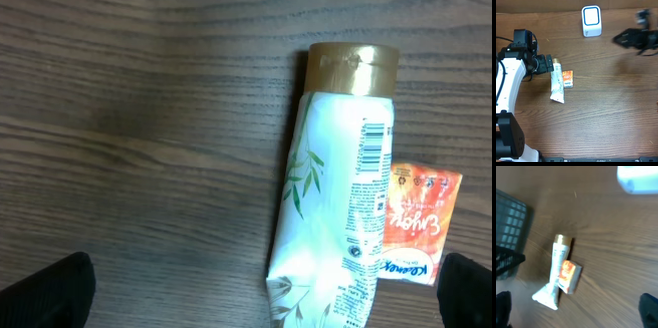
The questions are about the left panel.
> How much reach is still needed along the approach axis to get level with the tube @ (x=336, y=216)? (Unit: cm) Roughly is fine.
8 centimeters
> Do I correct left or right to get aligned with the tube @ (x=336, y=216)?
Right
